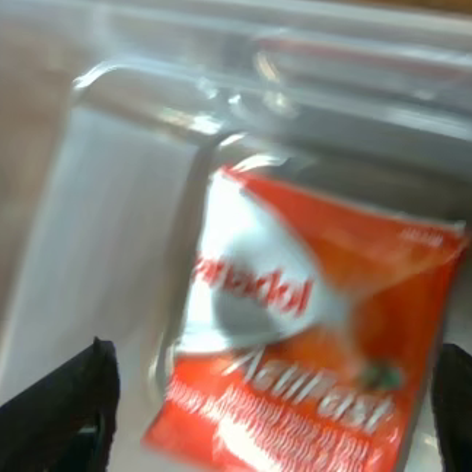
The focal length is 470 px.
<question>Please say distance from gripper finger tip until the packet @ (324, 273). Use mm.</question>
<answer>approximately 31 mm</answer>
